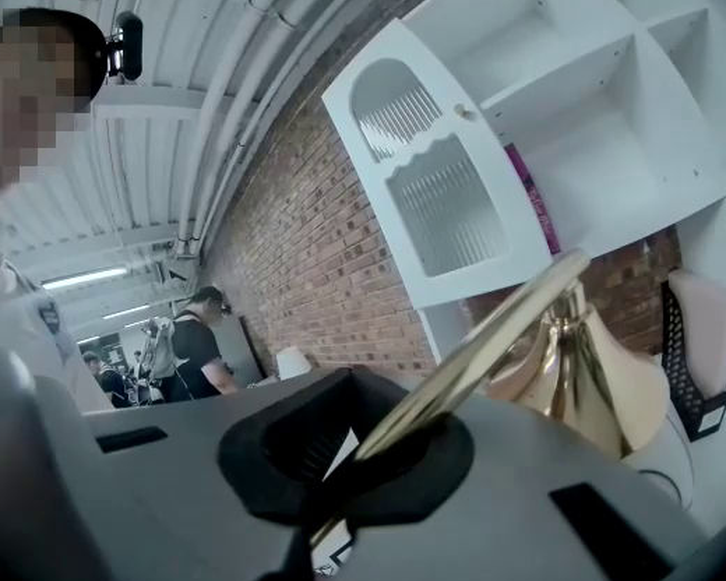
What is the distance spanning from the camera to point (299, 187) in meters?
1.107

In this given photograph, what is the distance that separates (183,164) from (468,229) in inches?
95.41

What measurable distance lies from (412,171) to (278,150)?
3.902 feet

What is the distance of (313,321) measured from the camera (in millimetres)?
1375

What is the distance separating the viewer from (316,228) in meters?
1.112

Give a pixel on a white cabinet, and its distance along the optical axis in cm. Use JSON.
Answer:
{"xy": [448, 186], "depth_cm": 37.5}

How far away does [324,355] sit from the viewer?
1.407 metres

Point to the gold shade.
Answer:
[606,398]

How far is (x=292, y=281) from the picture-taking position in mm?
1395

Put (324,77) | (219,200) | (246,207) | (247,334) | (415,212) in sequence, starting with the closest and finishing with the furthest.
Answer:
(415,212)
(324,77)
(246,207)
(219,200)
(247,334)

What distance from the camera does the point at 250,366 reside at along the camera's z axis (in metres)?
2.152

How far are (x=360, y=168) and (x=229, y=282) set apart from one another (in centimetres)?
245.3

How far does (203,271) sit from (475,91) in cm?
411.5

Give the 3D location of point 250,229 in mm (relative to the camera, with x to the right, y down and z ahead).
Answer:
(-964, -504, 1614)

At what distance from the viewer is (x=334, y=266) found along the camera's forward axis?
3.630 feet

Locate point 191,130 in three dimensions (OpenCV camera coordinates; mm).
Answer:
(-1408, -1268, 1121)

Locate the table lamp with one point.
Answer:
(545, 359)

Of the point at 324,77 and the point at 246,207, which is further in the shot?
the point at 246,207

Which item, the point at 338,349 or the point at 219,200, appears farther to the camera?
the point at 219,200

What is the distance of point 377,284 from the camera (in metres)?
0.967
